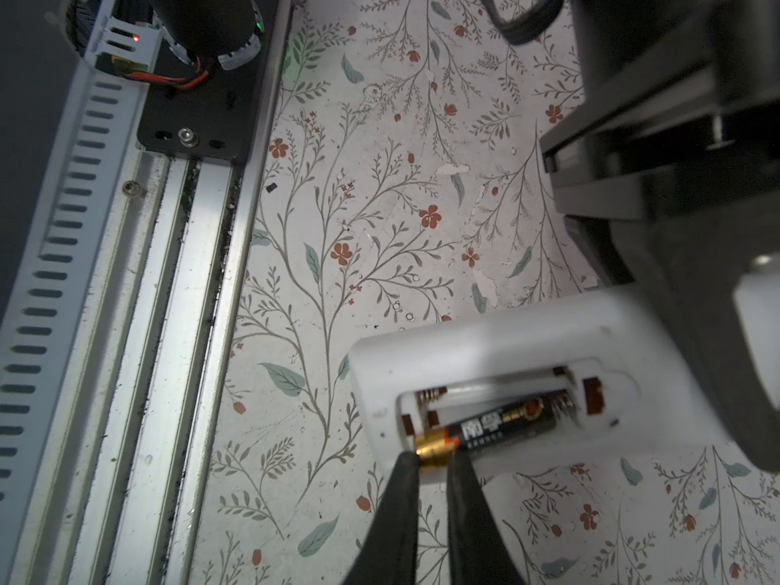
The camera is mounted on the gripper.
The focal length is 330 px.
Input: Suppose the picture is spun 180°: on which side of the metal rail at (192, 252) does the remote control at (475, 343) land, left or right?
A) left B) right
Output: A
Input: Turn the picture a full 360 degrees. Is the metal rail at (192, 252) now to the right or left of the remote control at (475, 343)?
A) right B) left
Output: B
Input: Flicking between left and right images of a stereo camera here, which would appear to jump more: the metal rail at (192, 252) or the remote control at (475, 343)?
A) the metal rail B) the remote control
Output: B
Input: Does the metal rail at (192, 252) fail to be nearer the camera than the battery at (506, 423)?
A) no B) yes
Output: B
